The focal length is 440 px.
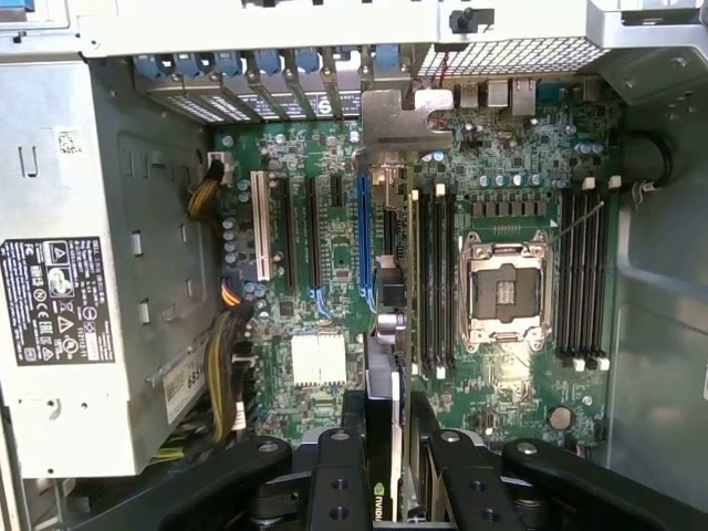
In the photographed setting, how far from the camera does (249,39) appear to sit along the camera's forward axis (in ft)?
0.619

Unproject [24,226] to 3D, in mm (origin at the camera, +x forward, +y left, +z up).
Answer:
(207, 158, 21)

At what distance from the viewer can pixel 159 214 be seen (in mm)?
262

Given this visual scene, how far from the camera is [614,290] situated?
0.360m

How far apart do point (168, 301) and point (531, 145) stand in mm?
288

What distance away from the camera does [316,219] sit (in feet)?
1.143

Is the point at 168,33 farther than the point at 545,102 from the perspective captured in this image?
No

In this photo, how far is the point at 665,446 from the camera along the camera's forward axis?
0.309 meters

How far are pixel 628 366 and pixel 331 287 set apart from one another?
24.8 cm

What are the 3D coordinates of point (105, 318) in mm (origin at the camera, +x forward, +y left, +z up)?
(216, 124, -24)

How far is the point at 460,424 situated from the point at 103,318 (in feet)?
0.965

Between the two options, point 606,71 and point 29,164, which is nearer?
point 29,164

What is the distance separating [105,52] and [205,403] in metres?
0.239

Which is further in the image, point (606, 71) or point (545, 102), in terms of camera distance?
point (545, 102)

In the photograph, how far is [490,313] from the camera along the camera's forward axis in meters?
0.362

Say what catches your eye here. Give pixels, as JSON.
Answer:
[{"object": "gpu", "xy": [386, 333]}]

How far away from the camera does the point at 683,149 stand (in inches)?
11.20

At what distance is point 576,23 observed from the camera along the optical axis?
187 mm
